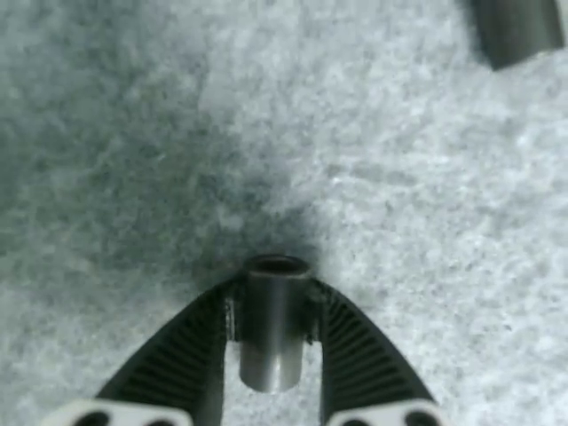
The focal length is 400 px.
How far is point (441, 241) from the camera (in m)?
0.120
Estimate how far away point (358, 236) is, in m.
0.118
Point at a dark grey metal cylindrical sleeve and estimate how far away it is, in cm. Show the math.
Pixel: (277, 280)
Edges: (268, 391), (278, 256)
Size in the image = sqrt((278 - 268)^2 + (391 - 256)^2) = 135 px
Actual size ≈ 3.5 cm
Depth = focal length * actual size / size in the image = 400 * 3.5 / 135 = 10.4 cm
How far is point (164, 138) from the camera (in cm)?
11.1
